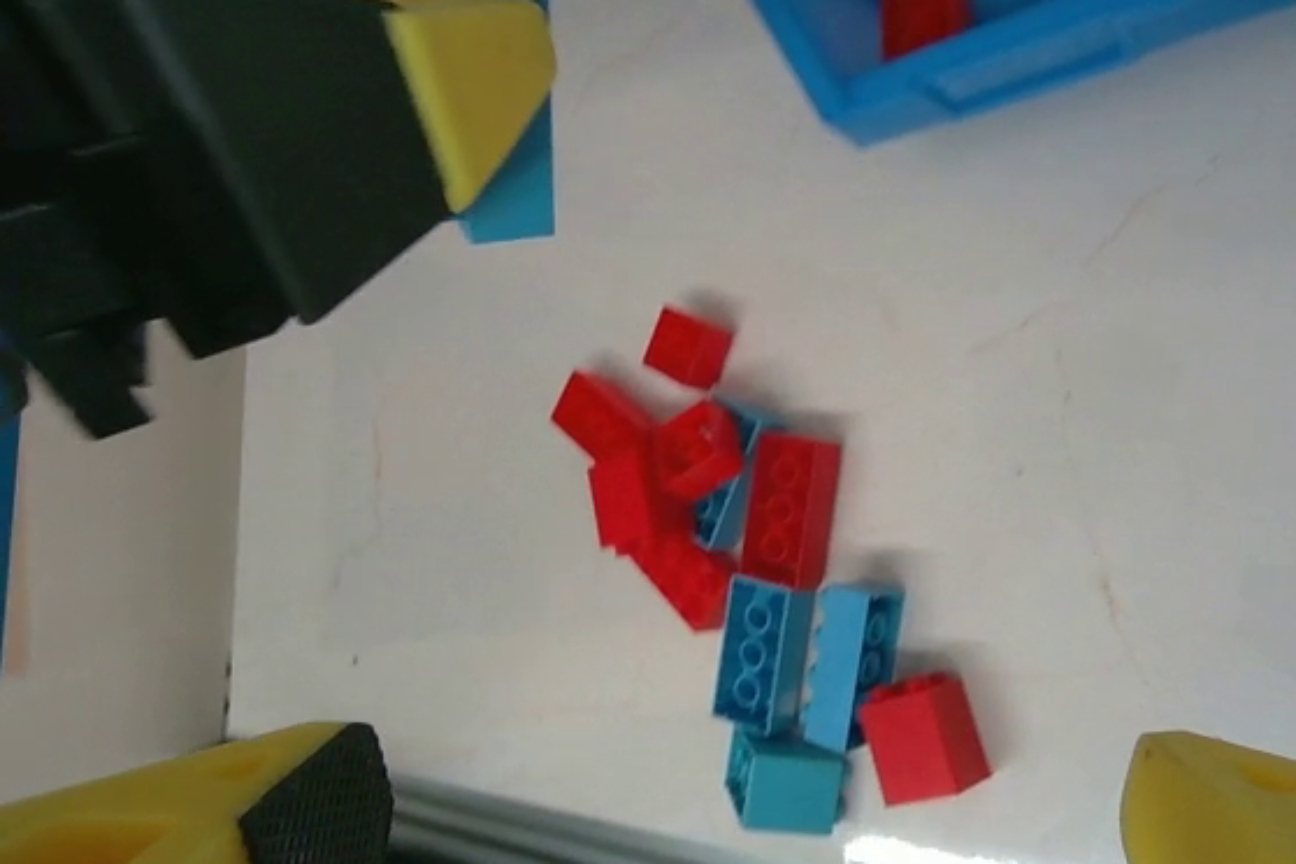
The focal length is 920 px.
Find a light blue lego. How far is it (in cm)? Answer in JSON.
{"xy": [853, 639], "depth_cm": 35.6}
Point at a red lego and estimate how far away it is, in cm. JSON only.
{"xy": [793, 502], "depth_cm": 39.1}
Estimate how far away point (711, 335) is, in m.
0.43
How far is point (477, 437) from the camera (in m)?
0.56
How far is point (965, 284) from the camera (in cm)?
37.3
